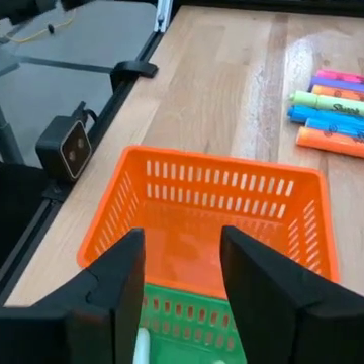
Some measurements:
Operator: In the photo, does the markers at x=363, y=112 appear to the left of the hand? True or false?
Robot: false
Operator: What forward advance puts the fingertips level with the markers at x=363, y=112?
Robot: 24.9cm
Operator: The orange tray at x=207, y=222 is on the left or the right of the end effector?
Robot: right
